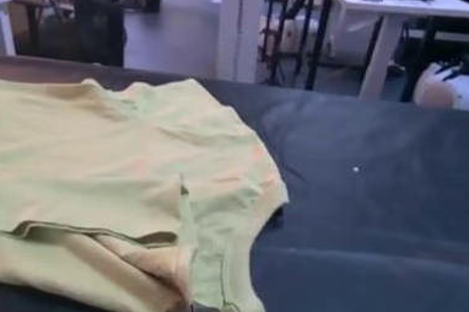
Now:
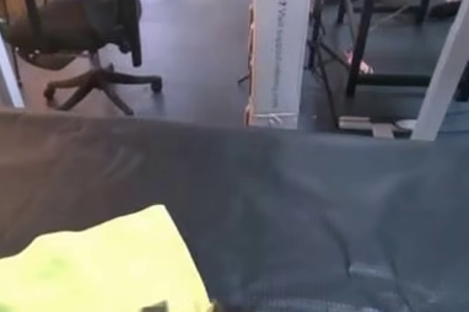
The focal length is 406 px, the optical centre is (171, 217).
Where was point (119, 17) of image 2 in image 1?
[107, 41]
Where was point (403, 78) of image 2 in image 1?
hidden
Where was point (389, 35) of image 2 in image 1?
[336, 86]
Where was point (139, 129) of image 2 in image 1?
[132, 73]
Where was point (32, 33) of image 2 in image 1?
[29, 46]
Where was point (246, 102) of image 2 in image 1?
hidden
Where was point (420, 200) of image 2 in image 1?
[291, 110]
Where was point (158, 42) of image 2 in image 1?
hidden
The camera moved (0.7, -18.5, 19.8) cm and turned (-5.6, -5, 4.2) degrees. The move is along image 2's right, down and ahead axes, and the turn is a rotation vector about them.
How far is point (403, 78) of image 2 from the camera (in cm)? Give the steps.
In image 1: hidden, so can't triangulate
Depth by eye ≈ 195.4 cm
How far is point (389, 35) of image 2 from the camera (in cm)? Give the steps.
In image 1: (336, 86)
Lens distortion: small
Without the rotation = (336, 86) rotated by (5.6, 5, -4.2) degrees = (374, 20)
Disparity in x = 374 − 389 = -15 px
Pixels from centre = 374 − 171 = 203 px
Depth = (focal length × move right − pixels from centre × move ahead) ÷ disparity = (406 × 0.7 − 203 × 19.8) ÷ (-15) = (284.2 − 4019.4) ÷ (-15) = -3735.2 ÷ (-15) = 249.0 cm
